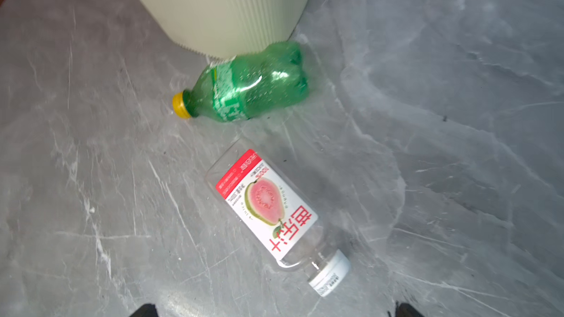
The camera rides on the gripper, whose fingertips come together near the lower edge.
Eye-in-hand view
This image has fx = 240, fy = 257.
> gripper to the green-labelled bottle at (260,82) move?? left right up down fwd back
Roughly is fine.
Left 0 inches, up 2 inches and forward 8 inches
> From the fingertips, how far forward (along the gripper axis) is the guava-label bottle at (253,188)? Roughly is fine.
5 inches
